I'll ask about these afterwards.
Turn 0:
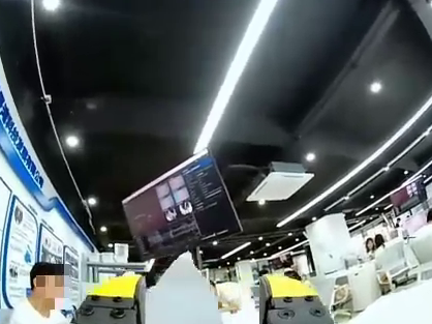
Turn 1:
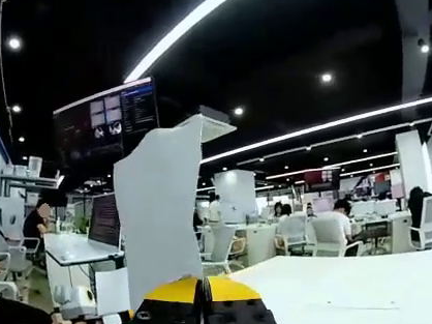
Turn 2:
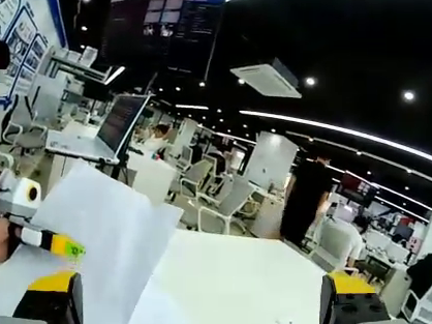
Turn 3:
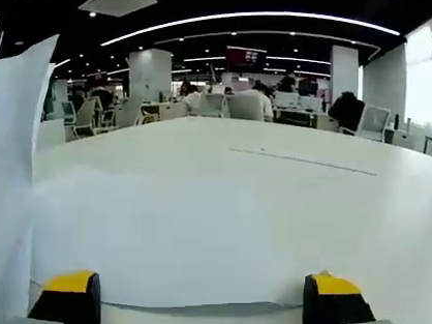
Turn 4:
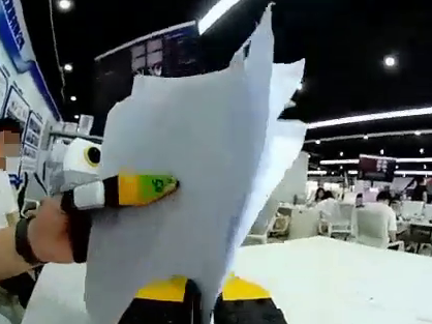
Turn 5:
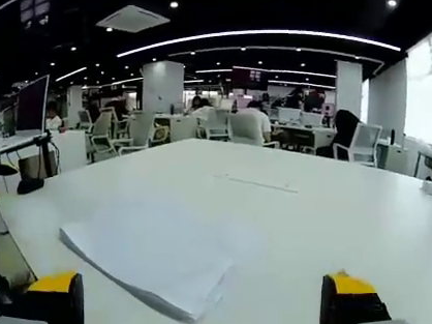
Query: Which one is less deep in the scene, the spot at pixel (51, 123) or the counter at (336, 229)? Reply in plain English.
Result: The closer one is the counter at (336, 229).
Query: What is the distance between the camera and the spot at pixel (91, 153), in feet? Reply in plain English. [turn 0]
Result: Approximately 9.0 feet.
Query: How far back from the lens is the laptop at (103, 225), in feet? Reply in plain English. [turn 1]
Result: 2.7 feet or so.
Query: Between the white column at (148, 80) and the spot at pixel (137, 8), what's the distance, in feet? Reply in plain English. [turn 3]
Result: About 7.9 feet.
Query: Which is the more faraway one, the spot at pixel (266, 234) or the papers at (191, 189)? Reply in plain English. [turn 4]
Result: It's the spot at pixel (266, 234).
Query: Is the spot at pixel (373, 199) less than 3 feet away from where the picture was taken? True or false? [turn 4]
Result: false
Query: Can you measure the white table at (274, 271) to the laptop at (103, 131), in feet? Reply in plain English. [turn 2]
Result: About 2.9 feet apart.
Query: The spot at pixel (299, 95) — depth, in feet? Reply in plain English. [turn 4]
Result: The depth is 12.1 feet.
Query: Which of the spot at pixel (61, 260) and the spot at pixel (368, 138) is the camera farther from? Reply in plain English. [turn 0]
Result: The spot at pixel (368, 138) is the farther one.
